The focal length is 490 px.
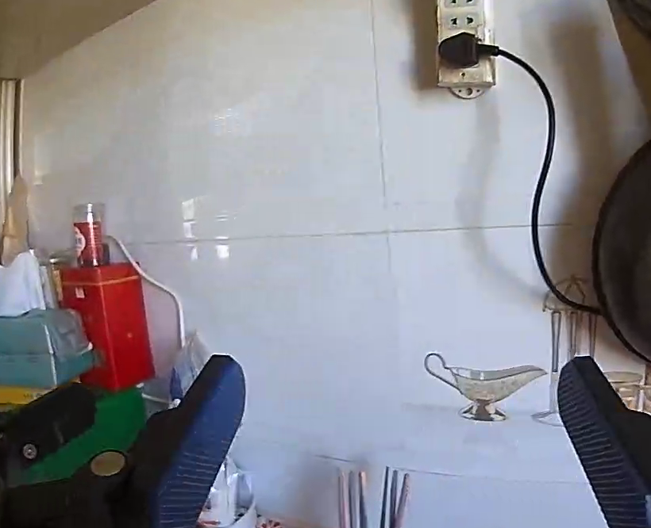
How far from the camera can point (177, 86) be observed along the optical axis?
661mm

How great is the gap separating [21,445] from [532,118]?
46.9 cm

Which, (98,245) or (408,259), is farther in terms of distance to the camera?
(98,245)

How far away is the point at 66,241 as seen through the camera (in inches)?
34.04

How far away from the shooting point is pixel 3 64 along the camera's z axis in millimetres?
795

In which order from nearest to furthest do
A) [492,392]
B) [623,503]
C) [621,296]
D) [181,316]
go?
[623,503] → [621,296] → [492,392] → [181,316]

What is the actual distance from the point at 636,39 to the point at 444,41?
0.180 meters

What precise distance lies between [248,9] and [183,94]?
0.505 feet

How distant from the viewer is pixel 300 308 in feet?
1.965

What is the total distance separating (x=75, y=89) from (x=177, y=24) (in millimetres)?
302

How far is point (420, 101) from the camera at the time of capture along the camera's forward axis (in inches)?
19.15

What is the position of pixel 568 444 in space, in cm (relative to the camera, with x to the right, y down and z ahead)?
(25.4, 20.0, 45.7)

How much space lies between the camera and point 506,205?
0.458m

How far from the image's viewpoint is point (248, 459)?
2.264ft

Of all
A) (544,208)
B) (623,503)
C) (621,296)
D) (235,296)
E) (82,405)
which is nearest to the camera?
(623,503)

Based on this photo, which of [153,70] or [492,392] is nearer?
[492,392]

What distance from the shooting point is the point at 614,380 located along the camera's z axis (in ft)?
1.391

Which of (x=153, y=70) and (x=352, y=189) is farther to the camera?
(x=153, y=70)

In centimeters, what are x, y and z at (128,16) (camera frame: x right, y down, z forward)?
(-35.1, -41.0, 71.2)

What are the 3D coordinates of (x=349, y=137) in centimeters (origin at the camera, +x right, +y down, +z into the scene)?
(2.5, -14.1, 53.3)

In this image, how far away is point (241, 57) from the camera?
0.595m

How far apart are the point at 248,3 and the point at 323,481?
2.132 feet

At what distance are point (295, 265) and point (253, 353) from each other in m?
0.145
